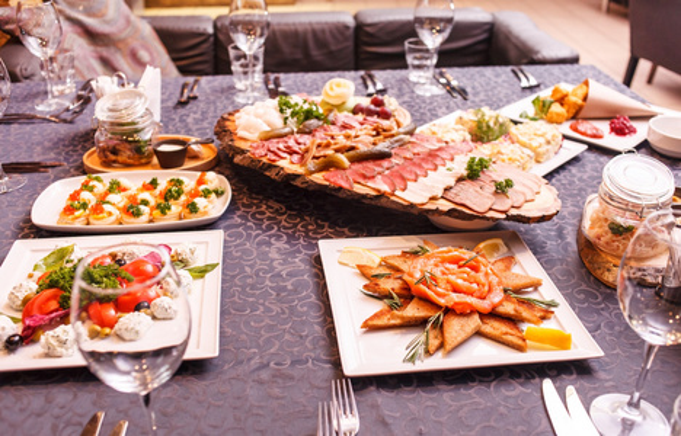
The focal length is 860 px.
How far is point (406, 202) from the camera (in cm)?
105.1
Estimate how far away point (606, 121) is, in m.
1.374
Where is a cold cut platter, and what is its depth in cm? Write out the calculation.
Pixel: (381, 157)
Opposite edges: (218, 119), (559, 201)
Size in pixels = √((559 − 218)² + (201 − 119)²) = 351 px
Real size ≈ 46.6 cm
Distance = focal length × real size / size in pixels = 860 × 46.6 / 351 = 114.2 cm
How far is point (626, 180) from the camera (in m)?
0.959
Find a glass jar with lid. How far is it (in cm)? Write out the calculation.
Pixel: (622, 210)
Opposite edges: (588, 266), (651, 157)
Size in pixels = √((651 − 588)² + (266 − 157)²) = 126 px
Real size ≈ 14.1 cm
Distance = focal length × real size / size in pixels = 860 × 14.1 / 126 = 96.2 cm
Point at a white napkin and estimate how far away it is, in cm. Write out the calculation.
Pixel: (152, 89)
Opposite edges: (149, 66), (157, 121)
Size in pixels = √((157 − 149)² + (121 − 66)²) = 56 px
Real size ≈ 8.3 cm
Distance = focal length × real size / size in pixels = 860 × 8.3 / 56 = 127.5 cm
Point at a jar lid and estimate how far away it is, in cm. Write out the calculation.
Pixel: (639, 179)
Opposite edges: (603, 169), (672, 191)
Size in pixels = √((672 − 603)² + (191 − 169)²) = 72 px
Real size ≈ 8.2 cm
Distance = focal length × real size / size in pixels = 860 × 8.2 / 72 = 97.9 cm
